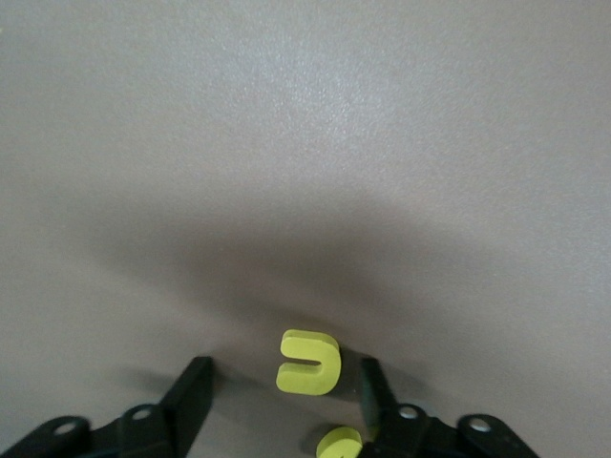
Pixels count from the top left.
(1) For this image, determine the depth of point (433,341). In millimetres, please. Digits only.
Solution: 147
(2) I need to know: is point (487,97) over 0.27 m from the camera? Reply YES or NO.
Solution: NO
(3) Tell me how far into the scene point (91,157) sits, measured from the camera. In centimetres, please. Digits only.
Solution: 13.6
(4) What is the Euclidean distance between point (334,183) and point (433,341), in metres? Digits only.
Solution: 0.074
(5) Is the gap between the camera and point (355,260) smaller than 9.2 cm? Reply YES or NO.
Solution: NO
